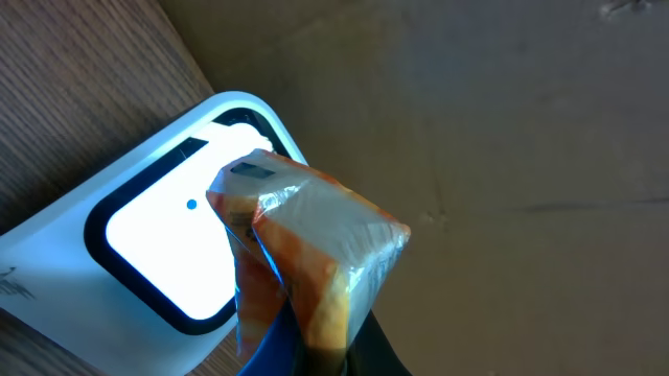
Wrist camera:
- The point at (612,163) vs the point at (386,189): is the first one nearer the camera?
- Yes.
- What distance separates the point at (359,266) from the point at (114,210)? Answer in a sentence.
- The point at (359,266) and the point at (114,210) are 9.6 cm apart.
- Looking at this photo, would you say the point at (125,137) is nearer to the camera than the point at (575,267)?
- Yes.
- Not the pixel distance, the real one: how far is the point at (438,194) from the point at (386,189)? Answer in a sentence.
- The estimated distance from the point at (386,189) to the point at (438,194) is 3.8 cm.
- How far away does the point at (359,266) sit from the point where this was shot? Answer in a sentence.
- The range from the camera to the point at (359,266) is 7.2 cm.
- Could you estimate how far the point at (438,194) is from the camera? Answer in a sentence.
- From where the picture was taken, the point at (438,194) is about 23.5 cm away.
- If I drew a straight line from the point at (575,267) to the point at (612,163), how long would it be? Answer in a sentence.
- The Euclidean distance from the point at (575,267) to the point at (612,163) measures 8.1 cm.
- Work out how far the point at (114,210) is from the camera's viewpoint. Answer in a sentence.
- The camera is separated from the point at (114,210) by 11.9 cm.
